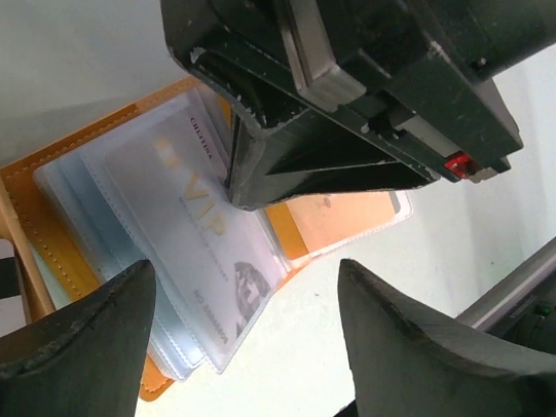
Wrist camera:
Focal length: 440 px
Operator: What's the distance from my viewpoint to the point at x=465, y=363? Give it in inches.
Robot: around 2.6 in
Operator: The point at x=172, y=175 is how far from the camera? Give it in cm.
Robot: around 16.4 cm
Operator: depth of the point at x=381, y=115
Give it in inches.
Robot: around 3.9 in
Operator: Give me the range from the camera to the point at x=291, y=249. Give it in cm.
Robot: around 20.1 cm
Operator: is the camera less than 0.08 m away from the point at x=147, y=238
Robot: no
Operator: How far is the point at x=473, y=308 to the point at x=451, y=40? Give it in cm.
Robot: around 26.1 cm
